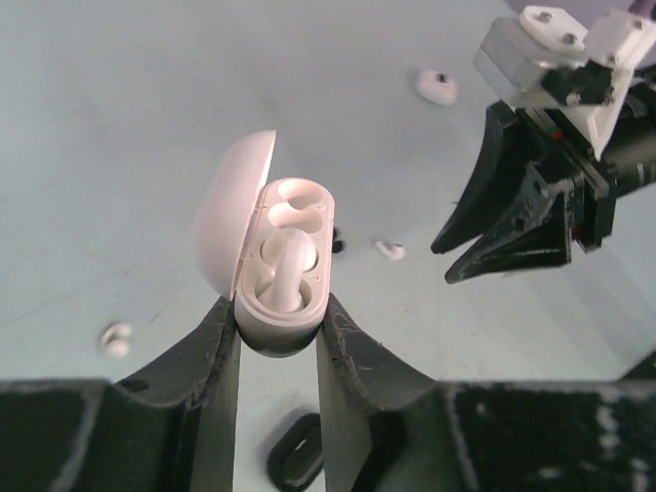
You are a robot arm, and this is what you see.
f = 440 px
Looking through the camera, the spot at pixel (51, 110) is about 42.0 cm away.
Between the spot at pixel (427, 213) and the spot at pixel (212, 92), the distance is 28.2 cm.
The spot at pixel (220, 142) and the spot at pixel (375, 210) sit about 18.4 cm from each other.
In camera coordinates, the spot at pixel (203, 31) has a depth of 53.3 cm.
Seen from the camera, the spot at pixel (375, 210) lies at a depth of 49.3 cm.
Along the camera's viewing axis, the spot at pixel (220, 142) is 46.7 cm out.
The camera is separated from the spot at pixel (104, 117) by 43.5 cm.
